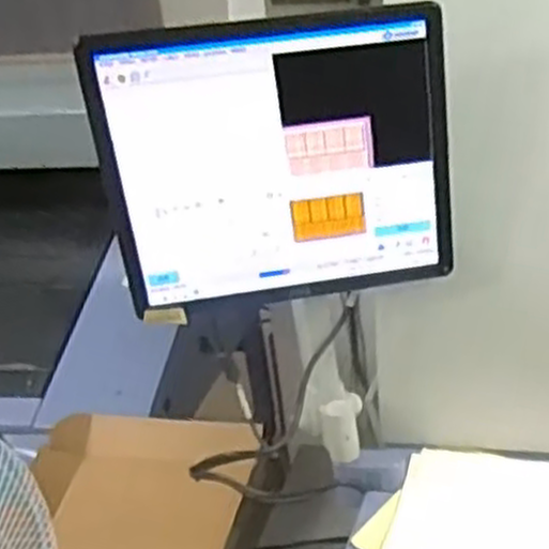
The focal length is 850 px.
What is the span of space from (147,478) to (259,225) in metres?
0.790

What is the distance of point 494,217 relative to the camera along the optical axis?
104.9 centimetres

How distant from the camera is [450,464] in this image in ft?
3.639

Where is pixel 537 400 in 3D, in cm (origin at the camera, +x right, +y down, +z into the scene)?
(35.1, 16.7, 108.8)

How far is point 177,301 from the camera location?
997mm

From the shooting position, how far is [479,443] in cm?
111.8

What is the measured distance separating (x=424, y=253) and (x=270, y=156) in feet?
0.685

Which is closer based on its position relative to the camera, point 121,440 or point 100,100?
point 100,100

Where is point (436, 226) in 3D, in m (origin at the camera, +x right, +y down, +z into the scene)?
(0.188, -0.055, 0.982)

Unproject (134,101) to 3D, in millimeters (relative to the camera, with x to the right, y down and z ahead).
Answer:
(-138, -172, 915)

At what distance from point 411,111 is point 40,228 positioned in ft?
4.126

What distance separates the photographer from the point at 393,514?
103.8cm

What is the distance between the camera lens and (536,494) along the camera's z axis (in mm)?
1045

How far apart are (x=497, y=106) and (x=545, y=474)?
1.572 ft

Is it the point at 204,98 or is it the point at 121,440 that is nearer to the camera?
the point at 204,98

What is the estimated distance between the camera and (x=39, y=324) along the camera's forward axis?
1.931 meters

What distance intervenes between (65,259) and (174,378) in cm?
43.2

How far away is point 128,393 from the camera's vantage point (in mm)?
1641

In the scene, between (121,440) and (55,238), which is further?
(55,238)

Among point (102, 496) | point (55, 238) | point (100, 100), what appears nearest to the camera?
point (100, 100)

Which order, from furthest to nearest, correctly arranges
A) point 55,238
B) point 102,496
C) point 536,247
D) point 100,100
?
point 55,238
point 102,496
point 536,247
point 100,100

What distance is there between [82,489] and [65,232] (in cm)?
65.9

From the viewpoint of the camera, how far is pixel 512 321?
1.079 m
